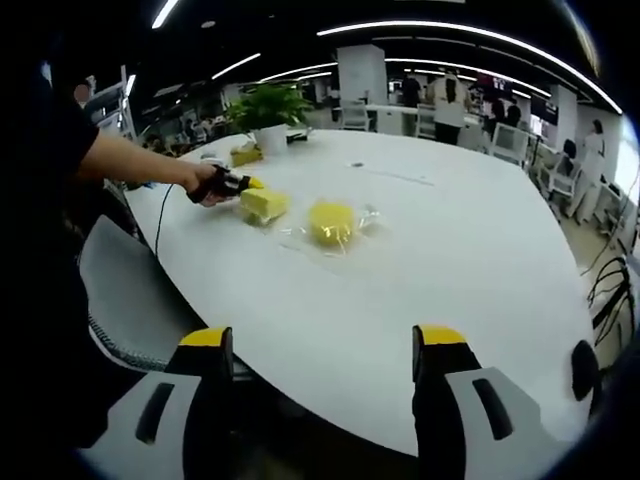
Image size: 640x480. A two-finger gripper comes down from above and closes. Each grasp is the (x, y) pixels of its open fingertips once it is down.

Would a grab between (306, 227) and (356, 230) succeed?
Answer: Yes

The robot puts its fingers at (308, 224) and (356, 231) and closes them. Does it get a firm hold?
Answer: Yes

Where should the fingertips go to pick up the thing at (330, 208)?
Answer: [[307, 230], [357, 225]]

